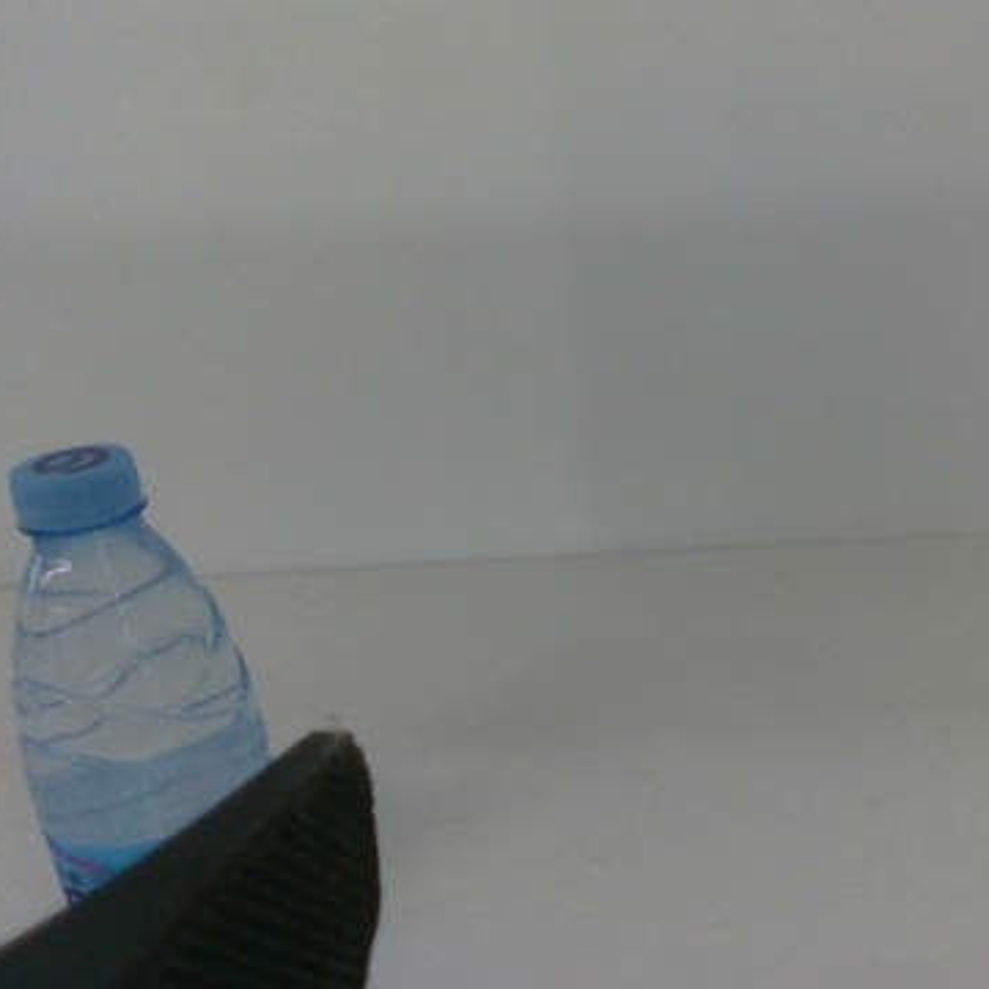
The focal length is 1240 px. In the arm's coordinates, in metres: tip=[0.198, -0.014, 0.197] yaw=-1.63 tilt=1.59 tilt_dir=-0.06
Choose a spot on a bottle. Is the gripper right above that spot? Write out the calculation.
Bottle: pixel (133, 688)
Going straight down, the gripper lands: below the picture
Error right in the picture ≈ -0.163 m
Error up in the picture ≈ 0.200 m
Picture right, in the arm's axes = (cos(yaw), sin(yaw)) = (cos(-1.63), sin(-1.63)) = (-0.059, -0.998)
Picture up, in the arm's axes = (-sin(yaw), cos(yaw)) = (0.998, -0.059)
Move = error right × picture right + error up × picture up = -0.163 × (-0.059, -0.998) + 0.200 × (0.998, -0.059) = (0.209, 0.151) m
New position = tip + move = (0.198, -0.014) + (0.209, 0.151) = (0.407, 0.137) m
Length of the move = √(0.209² + 0.151²) = 0.258 m
Lined up (within 0.02 m)? 0.258 ≥ 0.02, so no
